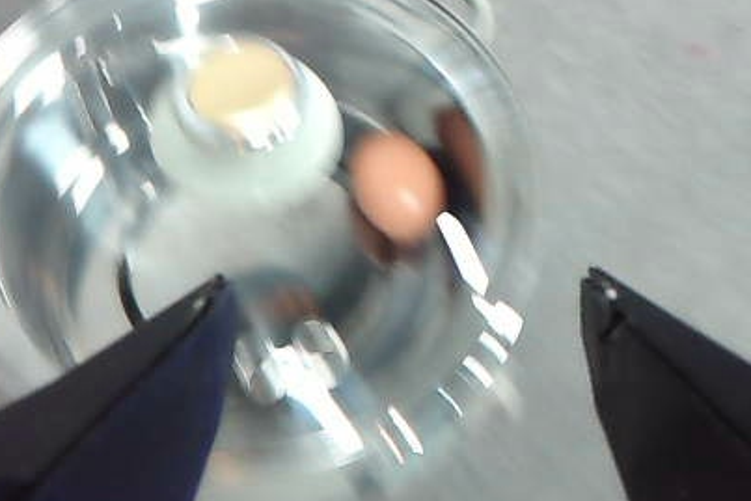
Fingertips to the egg seen at (395,174), what's the distance? A rough figure will do.
0.29 m
